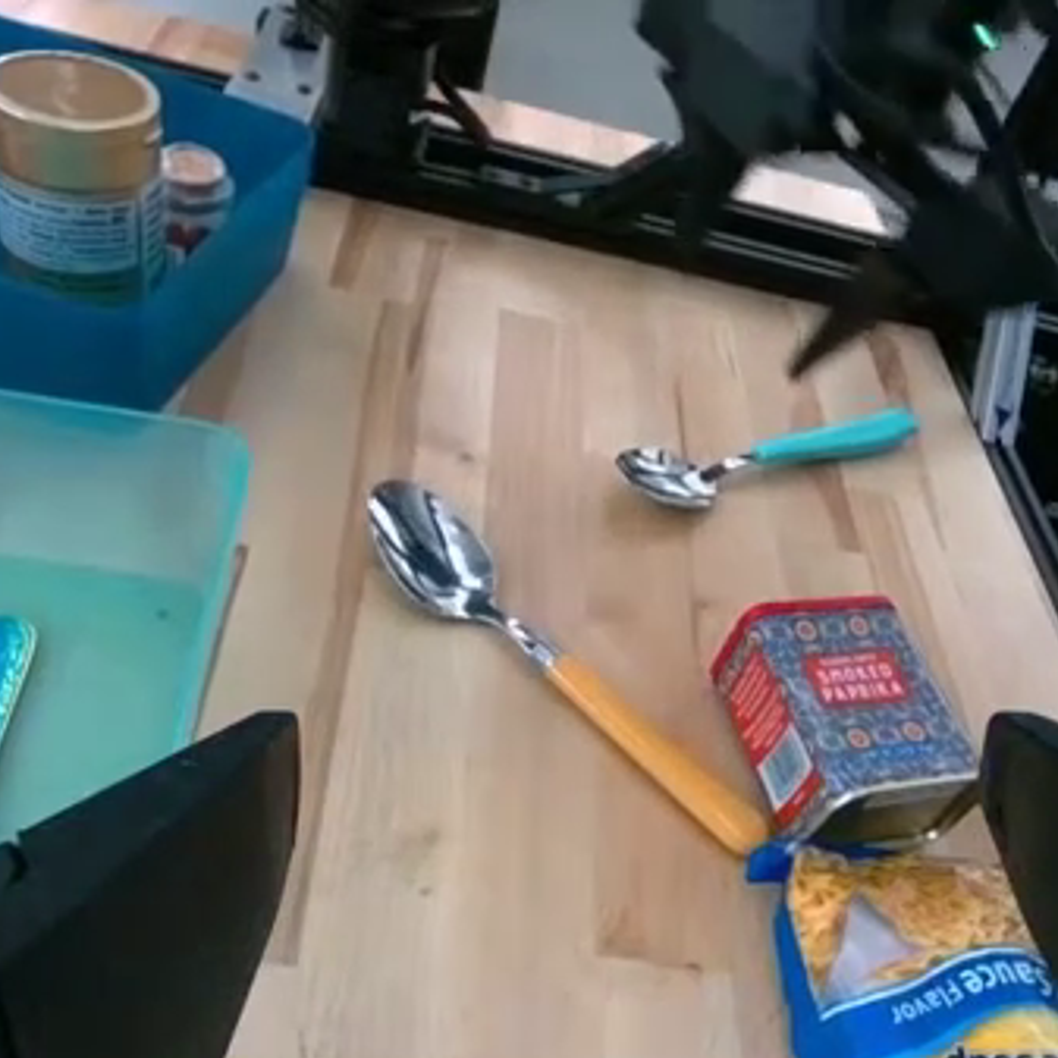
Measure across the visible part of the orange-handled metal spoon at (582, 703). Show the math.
Real size ≈ 18.2 cm
Edges: (371, 496), (734, 852)
Apparent size = sqrt((734 - 371)^2 + (852 - 496)^2) = 508 px
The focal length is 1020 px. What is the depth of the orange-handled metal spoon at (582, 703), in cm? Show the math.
Depth = focal length * real size / apparent size = 1020 * 18.2 / 508 = 36.5 cm
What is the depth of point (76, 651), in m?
0.334
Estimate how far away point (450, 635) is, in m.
0.377
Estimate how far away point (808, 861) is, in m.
0.320
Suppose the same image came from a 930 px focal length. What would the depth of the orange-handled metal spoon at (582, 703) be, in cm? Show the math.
Depth = focal length * real size / apparent size = 930 * 18.2 / 508 = 33.3 cm
